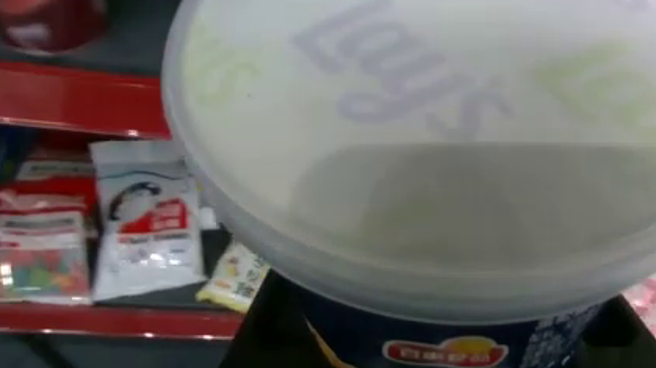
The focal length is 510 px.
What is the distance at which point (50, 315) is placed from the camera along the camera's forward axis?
687 millimetres

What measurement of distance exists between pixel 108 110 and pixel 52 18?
0.060m

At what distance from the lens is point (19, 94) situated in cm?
34.9

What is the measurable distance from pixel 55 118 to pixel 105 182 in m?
0.398

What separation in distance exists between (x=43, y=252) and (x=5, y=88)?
16.24 inches

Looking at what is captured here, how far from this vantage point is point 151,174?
0.740 meters

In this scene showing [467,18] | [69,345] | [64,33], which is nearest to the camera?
[467,18]

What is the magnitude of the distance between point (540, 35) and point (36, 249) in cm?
75.3

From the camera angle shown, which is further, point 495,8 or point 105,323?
point 105,323

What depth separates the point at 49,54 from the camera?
0.343 m

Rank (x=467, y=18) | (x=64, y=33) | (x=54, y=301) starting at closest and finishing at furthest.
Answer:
1. (x=467, y=18)
2. (x=64, y=33)
3. (x=54, y=301)

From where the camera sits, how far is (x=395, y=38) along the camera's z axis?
0.223 feet

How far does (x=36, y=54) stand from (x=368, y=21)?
0.334 metres

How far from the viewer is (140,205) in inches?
28.25

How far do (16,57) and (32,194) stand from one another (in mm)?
435

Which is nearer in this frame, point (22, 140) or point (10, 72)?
point (10, 72)

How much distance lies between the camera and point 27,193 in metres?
0.724

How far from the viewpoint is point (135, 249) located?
2.291 feet

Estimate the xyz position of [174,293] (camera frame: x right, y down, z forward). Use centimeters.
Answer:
(-19.9, 14.5, 69.4)

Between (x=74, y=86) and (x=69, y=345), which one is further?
(x=69, y=345)

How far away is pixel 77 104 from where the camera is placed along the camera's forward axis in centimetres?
35.1

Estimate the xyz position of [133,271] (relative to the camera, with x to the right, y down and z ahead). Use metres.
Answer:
(-0.249, 0.115, 0.692)

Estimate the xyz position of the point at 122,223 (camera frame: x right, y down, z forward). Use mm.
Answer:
(-266, 53, 707)
